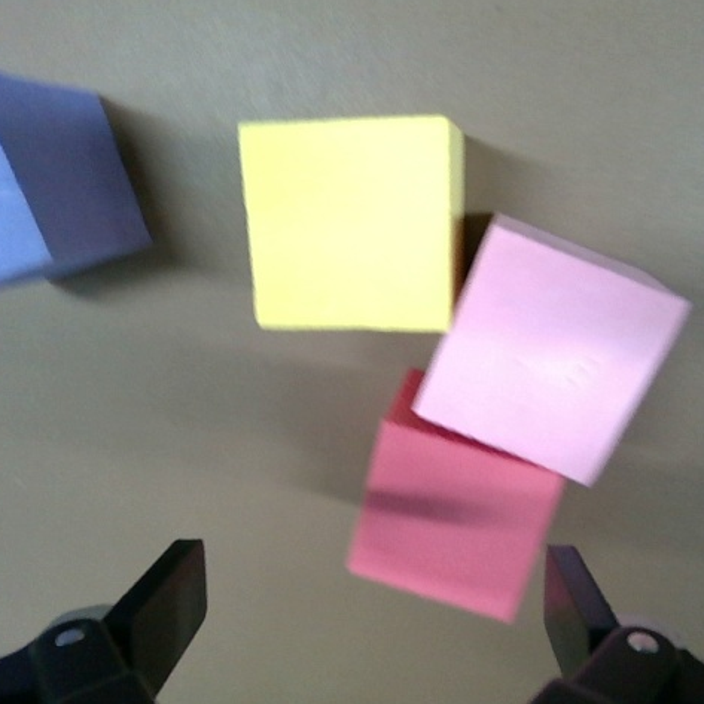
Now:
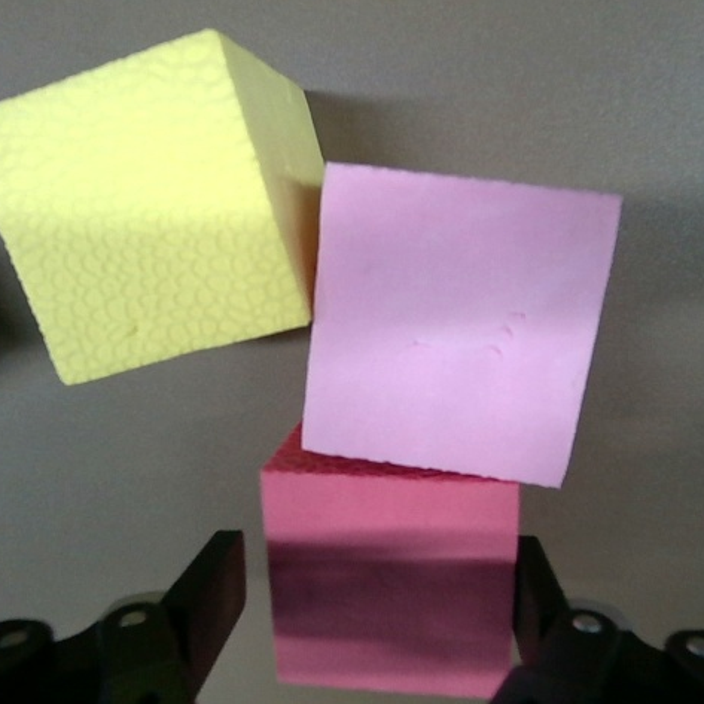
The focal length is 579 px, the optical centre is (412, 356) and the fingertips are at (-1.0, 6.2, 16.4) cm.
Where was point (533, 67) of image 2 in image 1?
[646, 157]
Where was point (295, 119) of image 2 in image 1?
[461, 166]
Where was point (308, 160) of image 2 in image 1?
[460, 195]
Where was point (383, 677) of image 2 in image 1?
[424, 583]
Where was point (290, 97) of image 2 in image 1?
[462, 148]
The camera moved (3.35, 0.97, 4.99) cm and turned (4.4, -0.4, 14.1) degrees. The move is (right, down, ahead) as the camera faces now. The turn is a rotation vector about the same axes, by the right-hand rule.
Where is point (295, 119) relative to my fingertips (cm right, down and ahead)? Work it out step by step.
Match in image 1: (461, 166)
Lens distortion: small
Without the rotation = (461, 166) rotated by (-4.4, 0.4, -14.1) degrees = (423, 207)
Disparity in x = 423 − 295 = 128 px
Pixels from centre = 423 − 412 = 11 px
Depth = (focal length × move right − pixels from centre × move ahead) ÷ disparity = (579 × 3.35 − 11 × 4.99) ÷ 128 = (1939.65 − 54.89) ÷ 128 = 1884.76 ÷ 128 = 14.7 cm
Right of the camera = (x − centre x) × depth ÷ focal length = (295 − 412) × 14.7 ÷ 579 = -3.0 cm
Down from the camera = (y − centre y) × depth ÷ focal length = (119 − 356) × 14.7 ÷ 579 = -6.0 cm
Offset = (right, down, depth) − fingertips = (-3.0, -6.0, 14.7) − (-1.0, 6.2, 16.4) = (-2.0, -12.2, -1.7) cm
Between the fingers? no
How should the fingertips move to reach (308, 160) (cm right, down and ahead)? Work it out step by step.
Match in image 1: (460, 195)
Lens distortion: small
Without the rotation = (460, 195) rotated by (-4.4, 0.4, -14.1) degrees = (429, 234)
Disparity in x = 429 − 308 = 121 px
Pixels from centre = 429 − 412 = 17 px
Depth = (focal length × move right − pixels from centre × move ahead) ÷ disparity = (579 × 3.35 − 17 × 4.99) ÷ 121 = (1939.65 − 84.83) ÷ 121 = 1854.82 ÷ 121 = 15.3 cm
Right of the camera = (x − centre x) × depth ÷ focal length = (308 − 412) × 15.3 ÷ 579 = -2.7 cm
Down from the camera = (y − centre y) × depth ÷ focal length = (160 − 356) × 15.3 ÷ 579 = -5.2 cm
Offset = (right, down, depth) − fingertips = (-2.7, -5.2, 15.3) − (-1.0, 6.2, 16.4) = (-1.7, -11.4, -1.1) cm
Between the fingers? no
